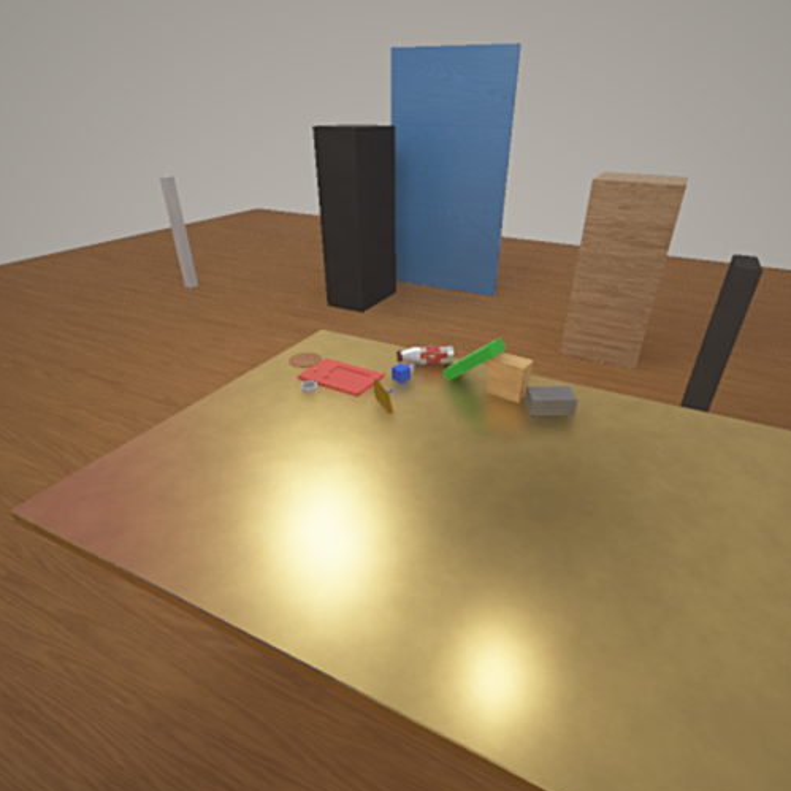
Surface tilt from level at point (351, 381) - 3 deg
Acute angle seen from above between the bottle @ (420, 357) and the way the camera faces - 87 deg
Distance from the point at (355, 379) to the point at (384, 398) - 15.5 centimeters
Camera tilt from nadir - 60 deg
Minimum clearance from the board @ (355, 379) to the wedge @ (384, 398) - 3.4 centimeters
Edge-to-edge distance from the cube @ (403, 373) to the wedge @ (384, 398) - 8.0 centimeters
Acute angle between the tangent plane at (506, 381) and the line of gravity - 0 deg
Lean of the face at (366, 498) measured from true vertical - 90 deg
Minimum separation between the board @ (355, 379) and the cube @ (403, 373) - 2.3 centimeters
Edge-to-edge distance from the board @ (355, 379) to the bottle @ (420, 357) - 6.8 centimeters
